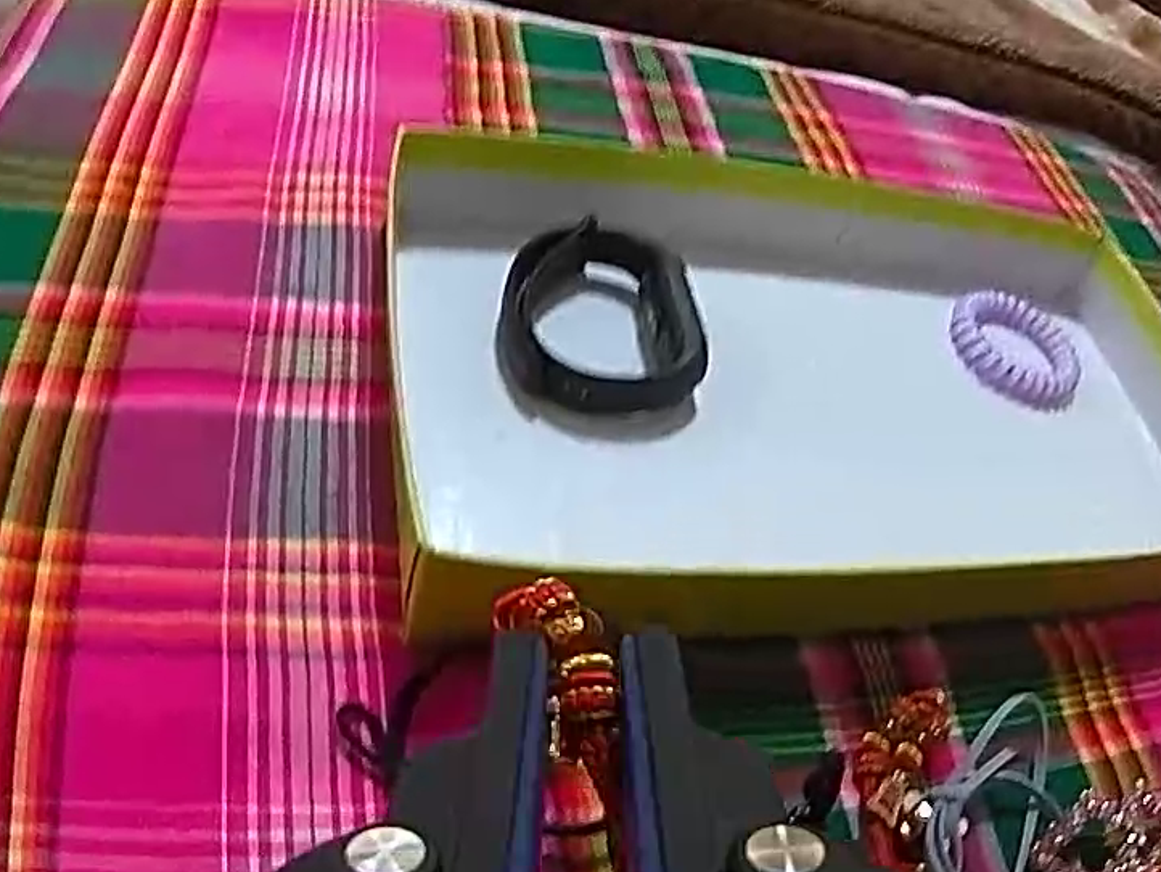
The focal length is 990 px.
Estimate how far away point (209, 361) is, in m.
0.24
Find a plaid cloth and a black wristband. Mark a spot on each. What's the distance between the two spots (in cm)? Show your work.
Plaid cloth: at (34, 605), depth ≈ 18.4 cm
Black wristband: at (669, 322), depth ≈ 27.2 cm
Gap across the image ≈ 15.4 cm
Depth gap = 27.2 - 18.4 = 8.8 cm
Total distance = sqrt(gap across the image^2 + depth gap^2) = sqrt(15.4^2 + 8.8^2) = 17.7 cm
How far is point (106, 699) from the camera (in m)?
0.18
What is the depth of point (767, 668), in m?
0.22
